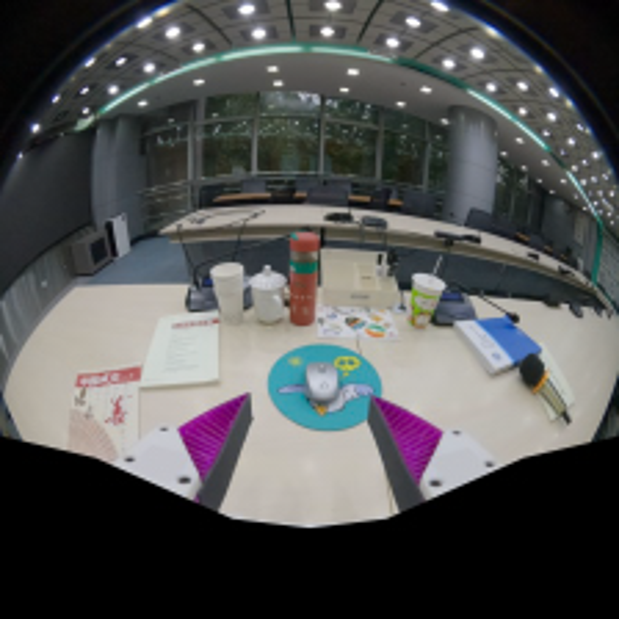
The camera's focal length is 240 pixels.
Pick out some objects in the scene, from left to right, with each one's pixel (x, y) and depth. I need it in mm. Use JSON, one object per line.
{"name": "cream paper booklet", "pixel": [183, 349], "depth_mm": 489}
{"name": "black microphone", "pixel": [197, 297], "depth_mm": 653}
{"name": "white lidded mug", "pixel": [227, 277], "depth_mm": 522}
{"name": "white lidded mug", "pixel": [266, 288], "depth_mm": 542}
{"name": "red thermos bottle", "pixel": [302, 244], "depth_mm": 506}
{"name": "silver computer mouse", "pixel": [321, 377], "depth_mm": 420}
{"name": "sticker sheet", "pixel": [332, 321], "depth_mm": 628}
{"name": "black microphone", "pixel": [346, 216], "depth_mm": 1695}
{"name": "beige box", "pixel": [349, 277], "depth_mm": 713}
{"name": "teal round mouse pad", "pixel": [360, 379], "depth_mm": 456}
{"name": "white paper cup", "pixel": [426, 291], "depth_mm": 538}
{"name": "blue and white book", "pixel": [498, 344], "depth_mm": 515}

